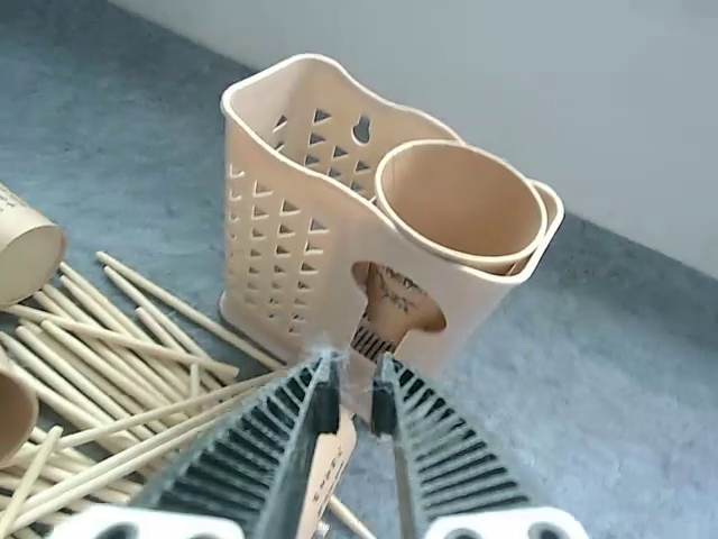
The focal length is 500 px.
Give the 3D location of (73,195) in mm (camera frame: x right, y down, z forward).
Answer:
(-210, -52, 357)

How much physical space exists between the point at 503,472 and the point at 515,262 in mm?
122

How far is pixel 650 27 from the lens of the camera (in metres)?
0.377

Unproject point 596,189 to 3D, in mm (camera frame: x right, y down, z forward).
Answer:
(211, -76, 479)

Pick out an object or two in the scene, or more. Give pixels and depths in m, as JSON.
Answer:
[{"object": "basket", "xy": [281, 225], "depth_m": 0.239}]

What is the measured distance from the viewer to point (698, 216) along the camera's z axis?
0.462 meters

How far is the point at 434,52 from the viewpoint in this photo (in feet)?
1.461

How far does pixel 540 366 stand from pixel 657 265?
204mm

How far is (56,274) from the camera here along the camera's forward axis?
31.5 cm

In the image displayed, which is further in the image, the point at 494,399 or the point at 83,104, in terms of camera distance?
the point at 83,104

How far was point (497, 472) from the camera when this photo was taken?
8.9cm

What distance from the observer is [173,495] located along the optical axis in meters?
0.079

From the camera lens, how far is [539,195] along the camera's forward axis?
8.84 inches

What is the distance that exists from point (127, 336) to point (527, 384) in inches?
10.40

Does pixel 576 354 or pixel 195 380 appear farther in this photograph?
pixel 576 354

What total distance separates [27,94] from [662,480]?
55.3cm

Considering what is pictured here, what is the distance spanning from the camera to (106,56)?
0.463 m

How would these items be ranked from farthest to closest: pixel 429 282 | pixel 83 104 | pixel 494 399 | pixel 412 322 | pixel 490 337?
pixel 83 104, pixel 490 337, pixel 494 399, pixel 412 322, pixel 429 282
